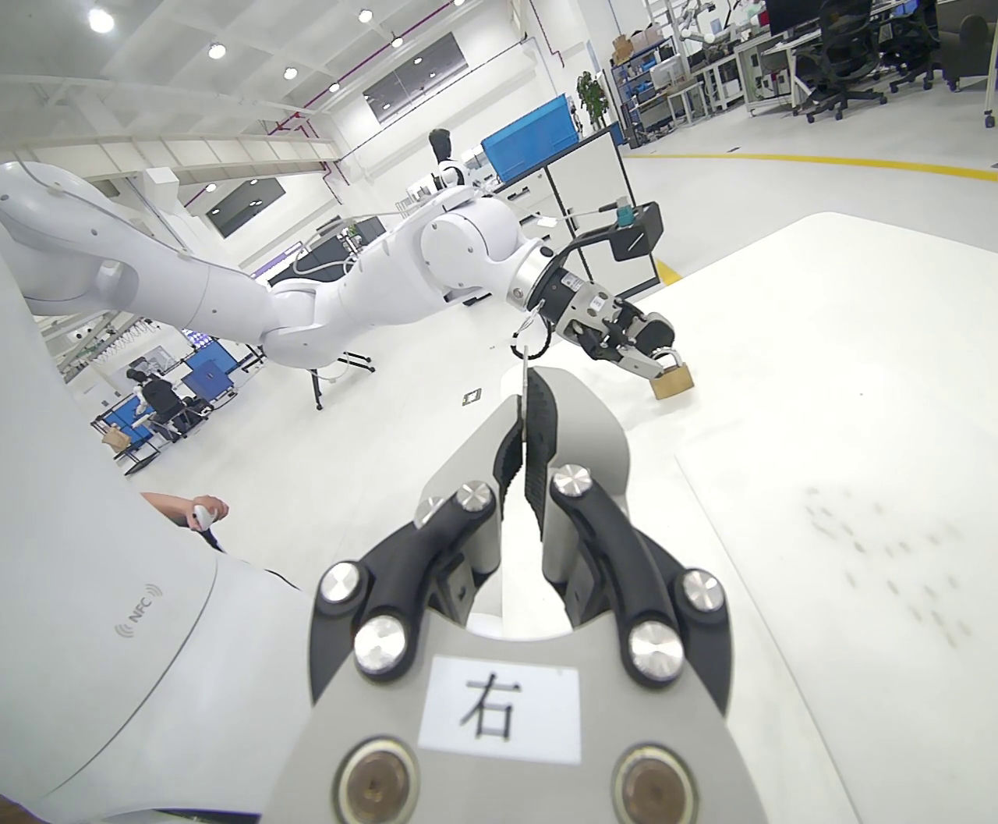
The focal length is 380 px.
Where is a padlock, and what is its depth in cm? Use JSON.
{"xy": [677, 378], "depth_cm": 41.8}
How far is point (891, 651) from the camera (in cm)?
18.7
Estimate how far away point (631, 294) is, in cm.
202.6
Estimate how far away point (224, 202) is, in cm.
539.5
